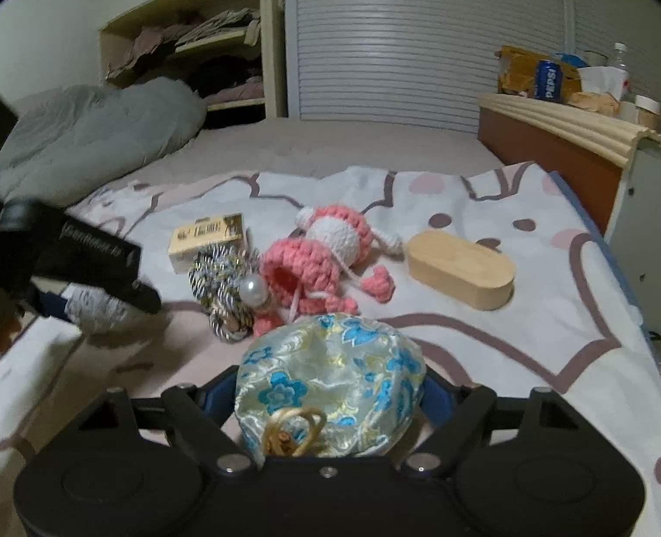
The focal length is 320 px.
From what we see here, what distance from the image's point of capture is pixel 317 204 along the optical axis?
37.5 cm

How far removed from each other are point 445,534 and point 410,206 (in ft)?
1.07

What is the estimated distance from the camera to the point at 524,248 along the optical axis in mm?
242

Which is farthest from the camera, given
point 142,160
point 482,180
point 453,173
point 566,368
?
point 142,160

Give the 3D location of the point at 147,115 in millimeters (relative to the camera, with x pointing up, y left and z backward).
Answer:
(469, 545, -781)

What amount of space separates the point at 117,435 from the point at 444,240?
0.25 meters

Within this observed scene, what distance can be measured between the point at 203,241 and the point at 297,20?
950 mm

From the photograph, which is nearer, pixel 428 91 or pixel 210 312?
pixel 210 312

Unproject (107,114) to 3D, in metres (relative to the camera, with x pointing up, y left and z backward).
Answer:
(0.481, 0.675, -0.730)

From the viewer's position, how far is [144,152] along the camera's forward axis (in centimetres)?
73.1

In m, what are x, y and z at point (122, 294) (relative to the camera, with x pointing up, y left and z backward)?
(-0.013, 0.120, -0.159)

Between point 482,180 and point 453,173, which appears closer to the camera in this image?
point 482,180

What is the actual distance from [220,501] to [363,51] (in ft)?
3.52

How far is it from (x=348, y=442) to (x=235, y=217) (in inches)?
10.20

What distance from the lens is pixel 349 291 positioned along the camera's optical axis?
236 millimetres

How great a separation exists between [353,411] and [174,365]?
13.7 centimetres

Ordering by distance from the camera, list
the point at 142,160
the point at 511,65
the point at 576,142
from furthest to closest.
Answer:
1. the point at 142,160
2. the point at 511,65
3. the point at 576,142

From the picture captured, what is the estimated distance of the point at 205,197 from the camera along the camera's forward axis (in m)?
0.42

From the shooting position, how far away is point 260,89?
3.271ft

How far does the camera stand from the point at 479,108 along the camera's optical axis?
2.594ft

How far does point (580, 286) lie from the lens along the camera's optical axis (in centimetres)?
19.0

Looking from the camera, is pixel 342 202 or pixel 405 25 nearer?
pixel 342 202

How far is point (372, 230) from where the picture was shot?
25.9 centimetres
